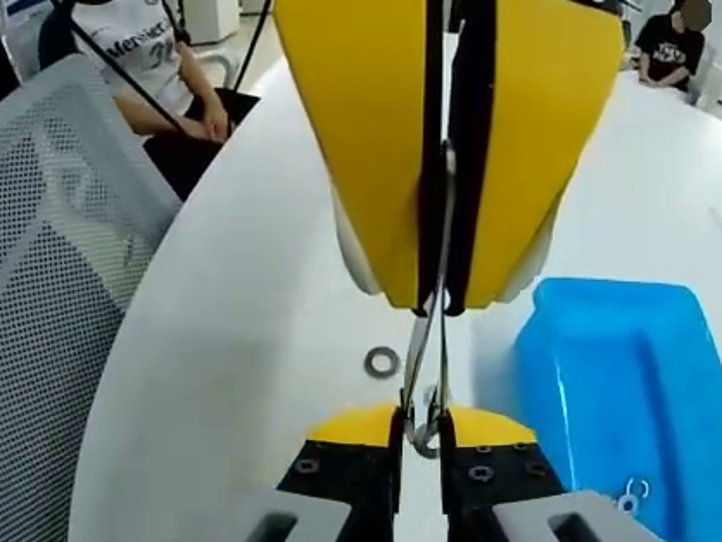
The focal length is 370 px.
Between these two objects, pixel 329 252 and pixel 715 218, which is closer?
pixel 329 252

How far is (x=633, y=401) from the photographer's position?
17.1cm

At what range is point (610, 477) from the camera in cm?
14.5

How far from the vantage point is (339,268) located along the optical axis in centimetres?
24.0

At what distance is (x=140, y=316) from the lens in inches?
8.35

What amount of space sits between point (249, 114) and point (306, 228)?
0.19 meters

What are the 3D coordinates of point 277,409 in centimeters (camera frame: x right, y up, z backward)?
(-4.7, -7.4, -18.2)

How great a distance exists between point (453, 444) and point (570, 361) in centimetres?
15.1

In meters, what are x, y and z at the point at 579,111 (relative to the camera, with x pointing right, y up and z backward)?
(0.028, 0.021, -0.039)

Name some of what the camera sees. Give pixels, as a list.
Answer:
- thin metal tweezers [430,311]

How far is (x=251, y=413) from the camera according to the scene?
0.591 ft

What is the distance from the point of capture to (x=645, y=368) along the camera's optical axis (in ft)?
0.60

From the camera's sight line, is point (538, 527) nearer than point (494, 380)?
Yes

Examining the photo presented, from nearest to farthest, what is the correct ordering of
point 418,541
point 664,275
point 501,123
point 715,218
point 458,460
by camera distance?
point 501,123 < point 458,460 < point 418,541 < point 664,275 < point 715,218

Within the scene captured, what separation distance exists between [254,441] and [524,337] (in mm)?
155

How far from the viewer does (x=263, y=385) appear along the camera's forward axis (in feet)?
0.62

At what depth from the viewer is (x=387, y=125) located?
4.3 cm

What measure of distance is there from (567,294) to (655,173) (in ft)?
1.06
